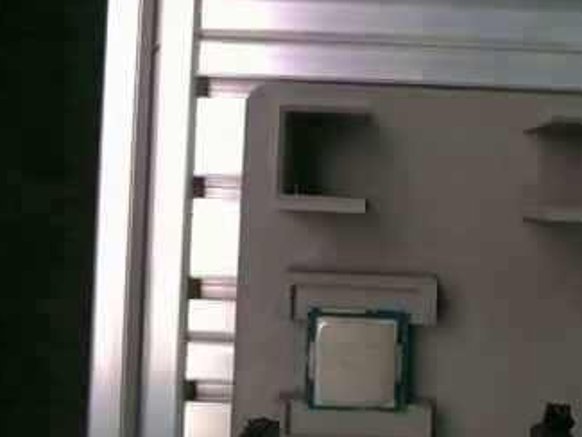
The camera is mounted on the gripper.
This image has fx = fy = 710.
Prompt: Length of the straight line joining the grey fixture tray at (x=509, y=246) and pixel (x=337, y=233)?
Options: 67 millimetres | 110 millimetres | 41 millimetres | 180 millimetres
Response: 67 millimetres

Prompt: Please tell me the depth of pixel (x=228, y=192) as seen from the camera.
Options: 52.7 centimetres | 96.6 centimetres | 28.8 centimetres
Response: 28.8 centimetres

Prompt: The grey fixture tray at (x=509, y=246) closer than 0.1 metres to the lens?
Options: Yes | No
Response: No

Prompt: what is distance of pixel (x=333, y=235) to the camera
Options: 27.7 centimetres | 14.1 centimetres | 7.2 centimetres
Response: 27.7 centimetres

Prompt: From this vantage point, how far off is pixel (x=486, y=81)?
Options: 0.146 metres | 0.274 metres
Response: 0.274 metres

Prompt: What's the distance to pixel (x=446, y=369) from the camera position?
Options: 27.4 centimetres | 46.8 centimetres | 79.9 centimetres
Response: 27.4 centimetres

